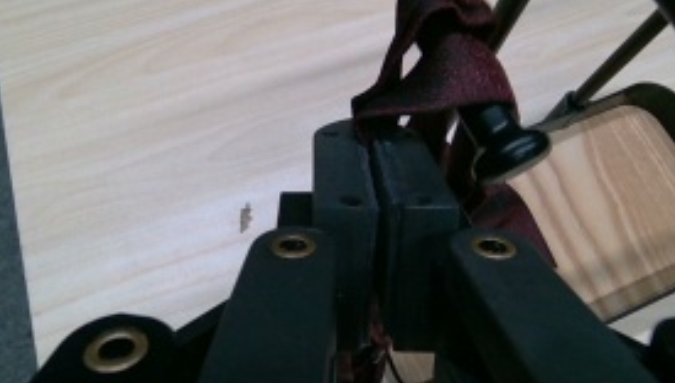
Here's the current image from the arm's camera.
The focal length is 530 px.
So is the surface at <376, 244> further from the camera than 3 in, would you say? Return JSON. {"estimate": true}
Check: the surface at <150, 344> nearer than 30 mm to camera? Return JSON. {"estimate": false}
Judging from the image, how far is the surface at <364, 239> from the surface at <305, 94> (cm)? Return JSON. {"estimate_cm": 22.9}
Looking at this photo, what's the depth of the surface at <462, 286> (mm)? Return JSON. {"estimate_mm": 73}
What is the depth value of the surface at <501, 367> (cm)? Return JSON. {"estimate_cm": 6.2}
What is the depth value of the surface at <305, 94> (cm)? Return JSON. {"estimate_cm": 30.5}
